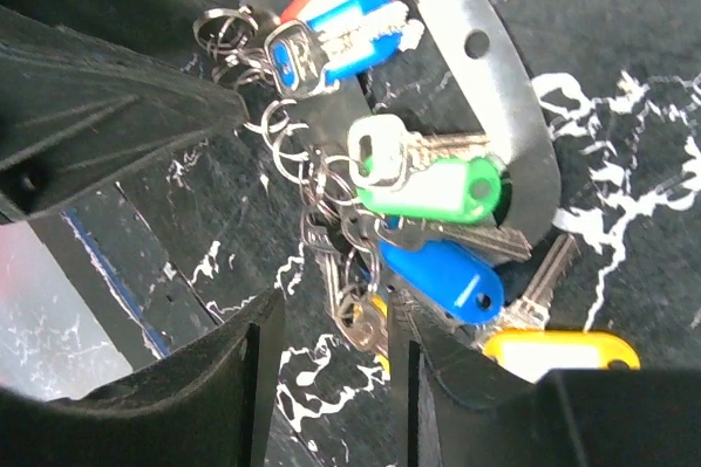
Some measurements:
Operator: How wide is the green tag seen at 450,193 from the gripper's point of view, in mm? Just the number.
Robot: 17
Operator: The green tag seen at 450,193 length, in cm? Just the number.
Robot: 4.7
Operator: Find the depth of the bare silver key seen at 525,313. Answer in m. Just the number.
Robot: 0.169
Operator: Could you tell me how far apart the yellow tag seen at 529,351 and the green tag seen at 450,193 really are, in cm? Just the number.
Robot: 5.9
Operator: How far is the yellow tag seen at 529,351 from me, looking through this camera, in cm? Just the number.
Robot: 16.8
